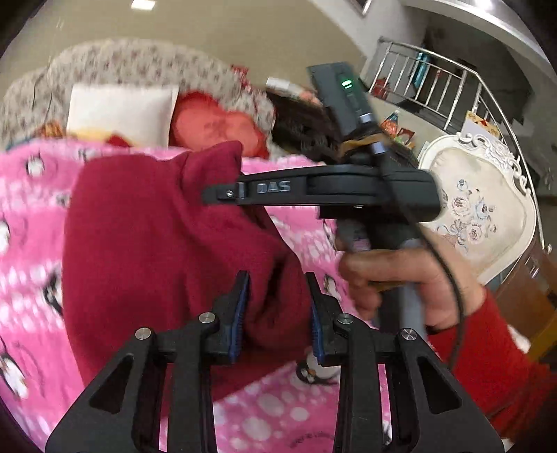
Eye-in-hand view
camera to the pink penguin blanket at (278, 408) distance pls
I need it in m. About 0.130 meters
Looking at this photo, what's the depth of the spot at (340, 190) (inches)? About 4.0 inches
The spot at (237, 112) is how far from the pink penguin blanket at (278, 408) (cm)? About 94.2 centimeters
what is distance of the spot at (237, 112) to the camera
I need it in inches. About 31.7 inches
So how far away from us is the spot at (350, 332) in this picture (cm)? About 6.6 centimeters
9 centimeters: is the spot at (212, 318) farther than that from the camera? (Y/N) N
